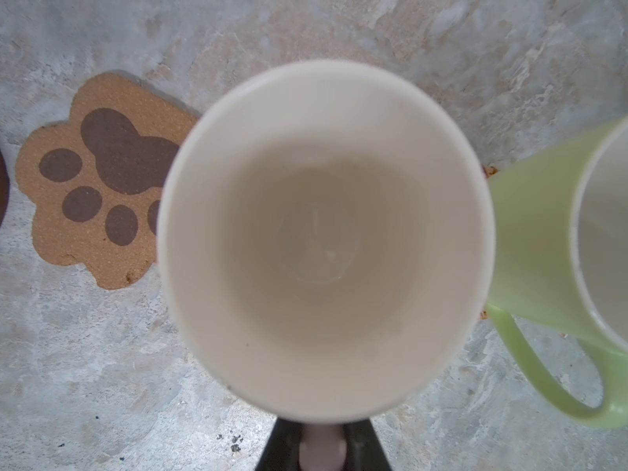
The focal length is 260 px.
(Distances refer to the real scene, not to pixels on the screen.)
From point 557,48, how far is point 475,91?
0.238 feet

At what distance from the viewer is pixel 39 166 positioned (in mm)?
184

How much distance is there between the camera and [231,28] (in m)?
0.203

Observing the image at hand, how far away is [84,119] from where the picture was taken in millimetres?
186

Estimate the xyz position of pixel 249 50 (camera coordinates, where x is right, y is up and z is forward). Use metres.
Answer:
(-0.047, 0.126, 0.203)

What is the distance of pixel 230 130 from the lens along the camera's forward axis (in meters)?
0.069

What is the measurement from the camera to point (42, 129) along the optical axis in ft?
0.609

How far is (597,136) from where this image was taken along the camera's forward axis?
3.59 inches

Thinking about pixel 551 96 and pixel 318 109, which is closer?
pixel 318 109

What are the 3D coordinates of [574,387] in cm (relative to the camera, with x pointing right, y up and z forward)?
(21.2, -11.5, 20.5)

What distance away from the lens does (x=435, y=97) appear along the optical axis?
0.205 meters

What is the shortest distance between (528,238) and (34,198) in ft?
0.938

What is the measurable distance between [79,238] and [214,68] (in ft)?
0.480

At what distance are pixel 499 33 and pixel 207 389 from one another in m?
0.331

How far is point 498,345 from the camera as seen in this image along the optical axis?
0.202m

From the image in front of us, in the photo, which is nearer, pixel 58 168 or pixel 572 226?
pixel 572 226

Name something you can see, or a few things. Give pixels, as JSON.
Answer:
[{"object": "pink cup", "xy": [320, 227]}]
